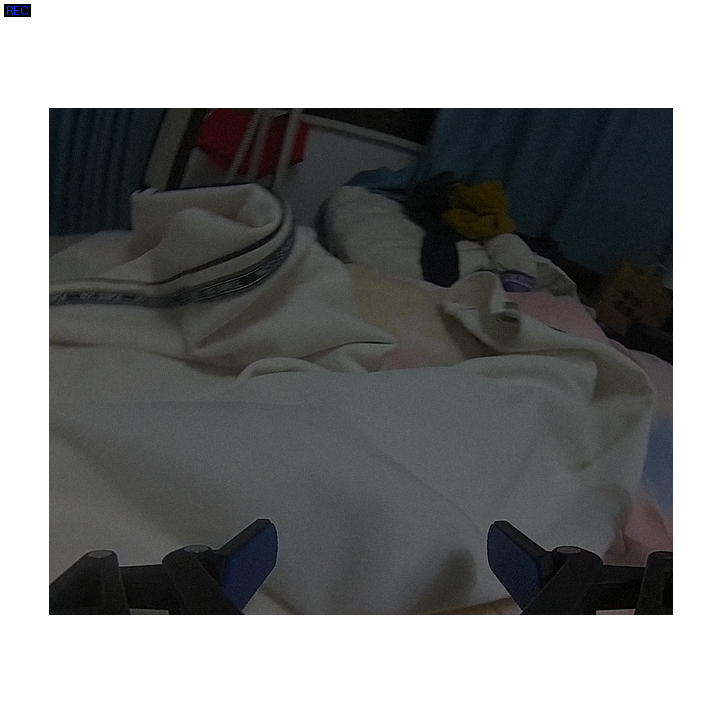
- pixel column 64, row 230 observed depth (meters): 1.44
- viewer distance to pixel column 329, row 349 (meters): 0.38
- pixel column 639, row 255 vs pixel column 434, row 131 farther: pixel column 639, row 255
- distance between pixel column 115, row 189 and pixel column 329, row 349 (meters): 1.54
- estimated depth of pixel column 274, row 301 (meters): 0.35
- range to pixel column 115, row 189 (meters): 1.41
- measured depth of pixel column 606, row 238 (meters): 1.74
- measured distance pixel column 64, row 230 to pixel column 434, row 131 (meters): 1.49
